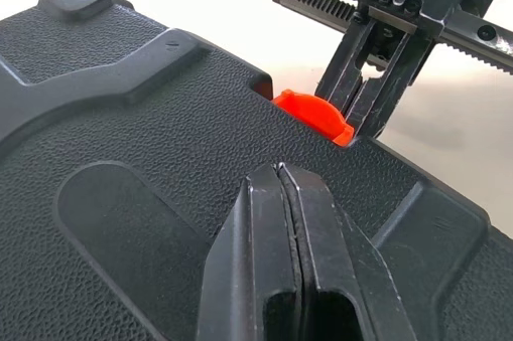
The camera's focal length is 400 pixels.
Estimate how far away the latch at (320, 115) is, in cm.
13.3
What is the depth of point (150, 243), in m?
0.096
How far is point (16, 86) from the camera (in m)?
0.130
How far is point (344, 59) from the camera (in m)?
0.147
